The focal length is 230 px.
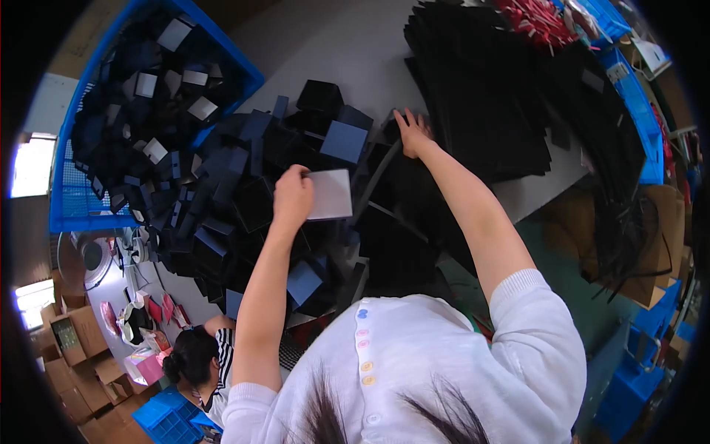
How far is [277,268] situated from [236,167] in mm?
203

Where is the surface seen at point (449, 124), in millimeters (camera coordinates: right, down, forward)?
(172, -206, 412)

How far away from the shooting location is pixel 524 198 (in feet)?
1.803

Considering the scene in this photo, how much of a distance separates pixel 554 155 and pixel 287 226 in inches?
31.45

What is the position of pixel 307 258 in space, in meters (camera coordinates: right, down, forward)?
(-0.134, 0.075, 0.526)

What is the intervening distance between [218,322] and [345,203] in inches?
24.03

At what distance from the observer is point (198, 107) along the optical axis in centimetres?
48.9

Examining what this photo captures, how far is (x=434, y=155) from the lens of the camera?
1.378 feet

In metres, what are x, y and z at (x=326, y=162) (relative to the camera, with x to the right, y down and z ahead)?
(-0.085, -0.144, 0.496)

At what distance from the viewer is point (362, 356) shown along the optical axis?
0.232 metres

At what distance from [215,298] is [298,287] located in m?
0.288

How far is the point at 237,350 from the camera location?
0.271 m

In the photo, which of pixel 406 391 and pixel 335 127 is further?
pixel 335 127

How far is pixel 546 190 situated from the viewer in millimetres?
544

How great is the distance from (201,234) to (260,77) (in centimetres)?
51.5

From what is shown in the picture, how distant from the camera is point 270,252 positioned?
0.322 meters

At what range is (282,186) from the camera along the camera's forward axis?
1.167 feet

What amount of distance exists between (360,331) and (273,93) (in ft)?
2.341

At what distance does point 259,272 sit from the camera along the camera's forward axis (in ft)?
1.037
